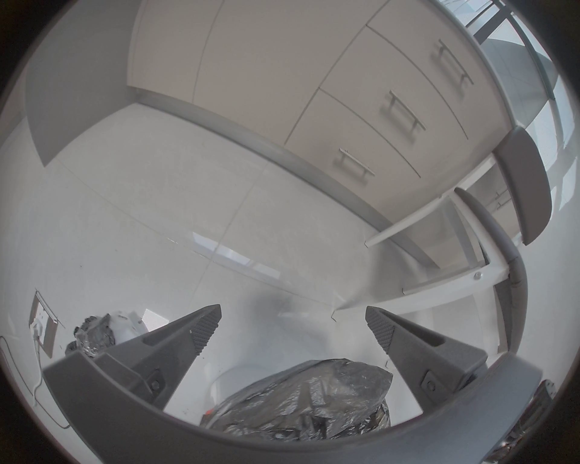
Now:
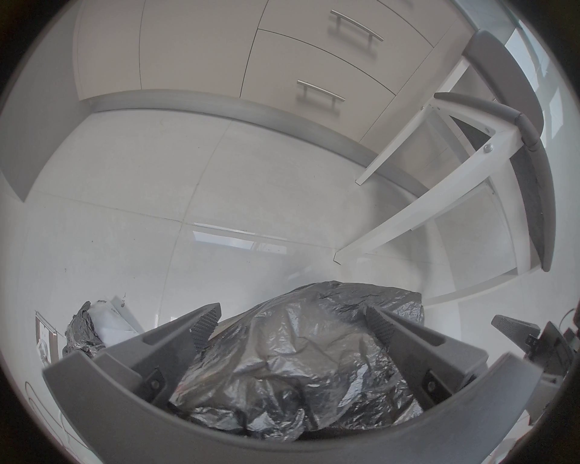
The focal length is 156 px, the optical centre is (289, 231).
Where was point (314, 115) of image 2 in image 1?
[344, 179]
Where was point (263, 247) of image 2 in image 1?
[276, 297]
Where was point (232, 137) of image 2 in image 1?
[267, 180]
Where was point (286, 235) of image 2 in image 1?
[297, 290]
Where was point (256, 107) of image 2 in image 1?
[295, 157]
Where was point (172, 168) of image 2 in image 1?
[208, 200]
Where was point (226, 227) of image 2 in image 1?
[248, 273]
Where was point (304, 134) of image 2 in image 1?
[330, 190]
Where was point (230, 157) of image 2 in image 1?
[262, 203]
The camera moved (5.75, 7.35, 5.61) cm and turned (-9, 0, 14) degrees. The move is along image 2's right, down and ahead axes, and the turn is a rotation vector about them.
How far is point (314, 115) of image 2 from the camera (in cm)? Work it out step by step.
In image 1: (344, 179)
Lens distortion: too large to triangulate
Estimated depth ≈ 44.6 cm
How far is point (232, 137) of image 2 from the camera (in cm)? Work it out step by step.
In image 1: (267, 180)
Lens distortion: too large to triangulate
Estimated depth ≈ 45.2 cm
